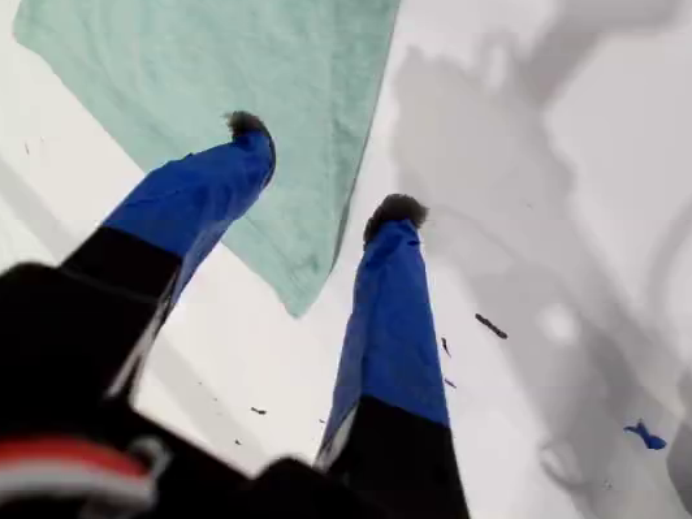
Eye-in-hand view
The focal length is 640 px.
The estimated depth of the spot at pixel [363, 208] from the camera is 26.6 cm.
The scene depth at the spot at pixel [305, 392] is 31.2 cm.
The spot at pixel [687, 81] appears at a camera distance of 19.3 cm.
The z-distance from the camera to the spot at pixel [593, 174] is 21.4 cm.
In camera coordinates, the spot at pixel [474, 472] has a depth of 27.2 cm.
The 3D distance between the spot at pixel [305, 392] and the spot at pixel [474, 472] comes to 8.9 cm.
Seen from the camera, the spot at pixel [532, 55] lies at a depth of 21.4 cm.
The actual distance between the spot at pixel [593, 174] and the spot at pixel [687, 81] is close to 3.9 cm.
